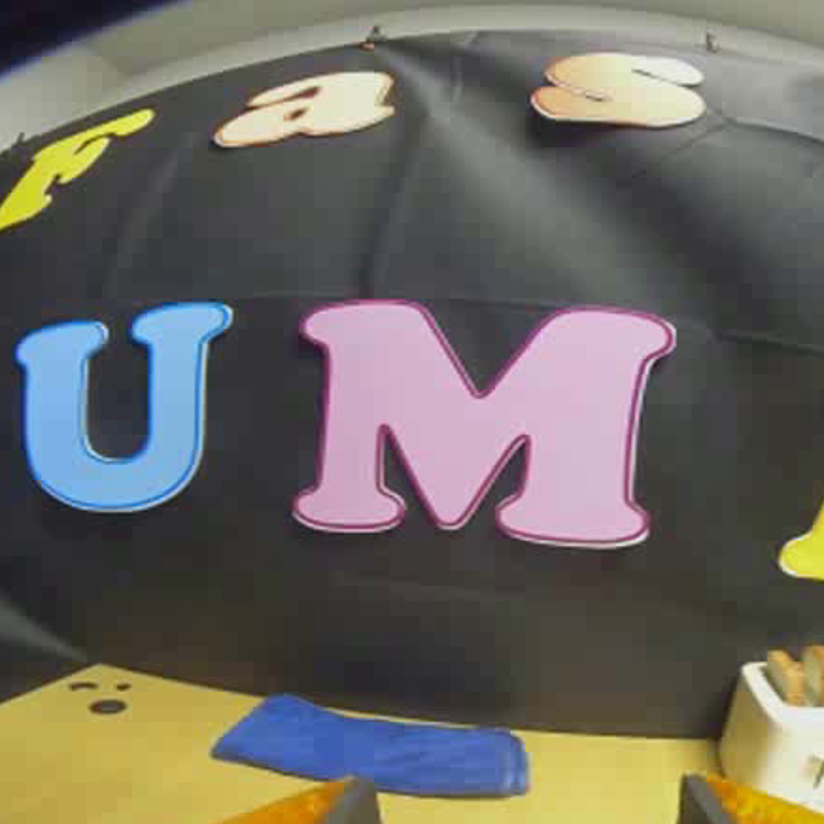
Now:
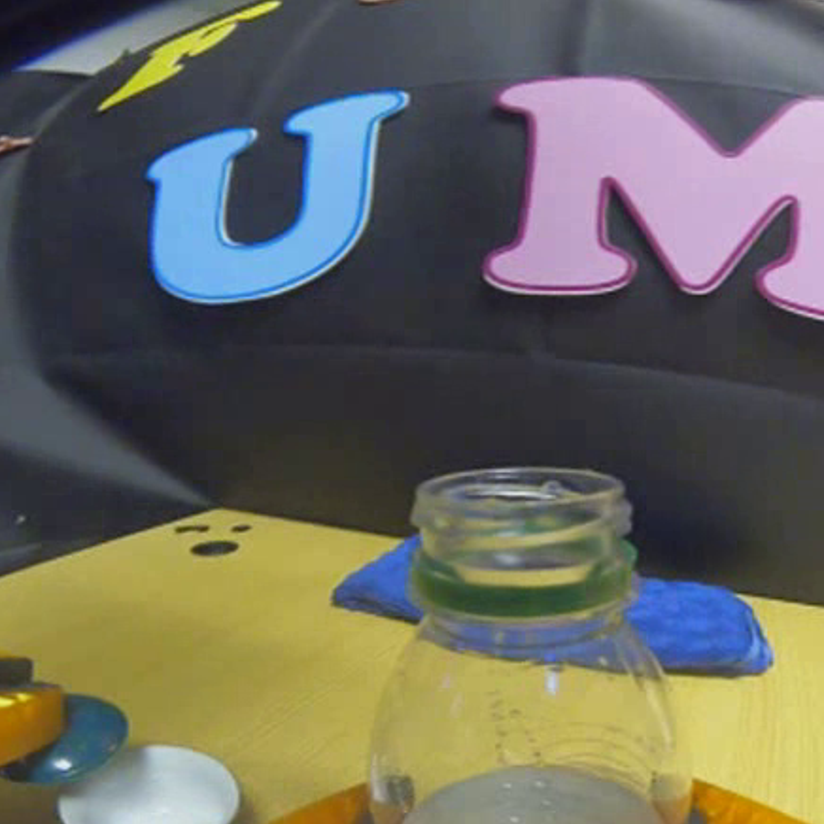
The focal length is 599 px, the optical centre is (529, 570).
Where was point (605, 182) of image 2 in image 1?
[382, 429]
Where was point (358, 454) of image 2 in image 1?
[207, 631]
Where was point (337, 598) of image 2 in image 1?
[215, 752]
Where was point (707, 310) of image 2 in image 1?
[461, 536]
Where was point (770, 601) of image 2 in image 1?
[541, 734]
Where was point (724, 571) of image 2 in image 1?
[507, 714]
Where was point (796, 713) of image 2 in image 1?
out of view
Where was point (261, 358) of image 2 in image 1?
[127, 551]
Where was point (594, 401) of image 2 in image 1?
[381, 600]
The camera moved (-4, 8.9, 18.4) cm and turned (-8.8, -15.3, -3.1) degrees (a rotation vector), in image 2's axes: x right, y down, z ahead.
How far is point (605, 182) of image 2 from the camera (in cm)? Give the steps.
Match in image 1: (382, 429)
Lens distortion: too large to triangulate
Depth: about 36.7 cm
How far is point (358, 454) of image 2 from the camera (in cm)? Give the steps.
Match in image 1: (207, 631)
Lens distortion: too large to triangulate
Depth: about 56.2 cm
